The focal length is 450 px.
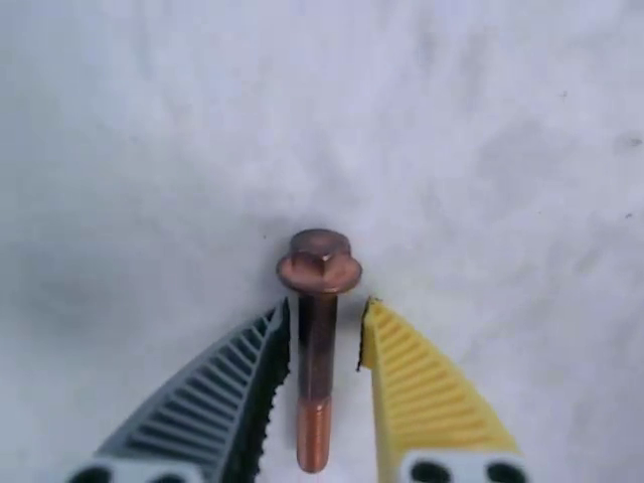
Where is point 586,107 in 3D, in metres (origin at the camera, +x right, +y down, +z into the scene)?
(0.063, -0.033, 0.110)

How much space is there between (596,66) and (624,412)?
99 millimetres

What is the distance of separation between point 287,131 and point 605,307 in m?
0.098

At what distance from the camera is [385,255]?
4.78 inches

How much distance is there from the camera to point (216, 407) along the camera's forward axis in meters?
0.090

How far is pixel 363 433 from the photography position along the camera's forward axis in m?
0.138

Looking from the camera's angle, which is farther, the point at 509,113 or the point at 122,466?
the point at 509,113

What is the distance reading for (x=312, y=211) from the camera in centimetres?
11.8

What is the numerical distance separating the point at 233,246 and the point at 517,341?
0.083m

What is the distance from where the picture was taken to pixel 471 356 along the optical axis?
0.426 ft

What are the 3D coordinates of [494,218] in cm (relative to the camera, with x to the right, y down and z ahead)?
(4.4, -0.6, 11.8)

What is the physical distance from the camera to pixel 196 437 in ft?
0.277

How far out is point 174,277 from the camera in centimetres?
12.4

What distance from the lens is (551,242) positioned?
4.72 inches

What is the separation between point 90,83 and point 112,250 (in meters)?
0.042

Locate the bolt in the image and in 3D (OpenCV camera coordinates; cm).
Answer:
[317,342], at (-0.1, 2.5, 11.6)

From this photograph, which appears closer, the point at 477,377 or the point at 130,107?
the point at 130,107

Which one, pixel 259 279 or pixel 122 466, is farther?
pixel 259 279
